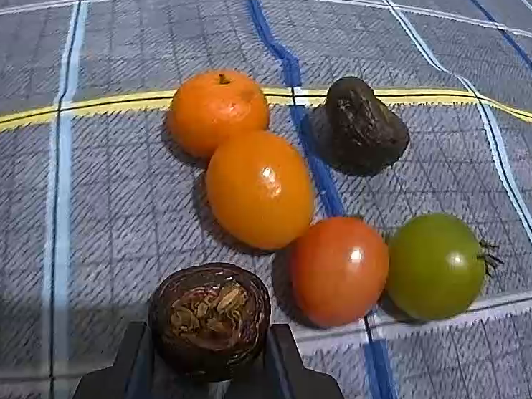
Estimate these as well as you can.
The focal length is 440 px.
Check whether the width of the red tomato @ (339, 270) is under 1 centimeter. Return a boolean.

false

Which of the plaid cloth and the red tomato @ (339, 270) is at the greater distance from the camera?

the plaid cloth

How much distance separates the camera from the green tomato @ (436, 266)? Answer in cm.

approximately 12 centimeters

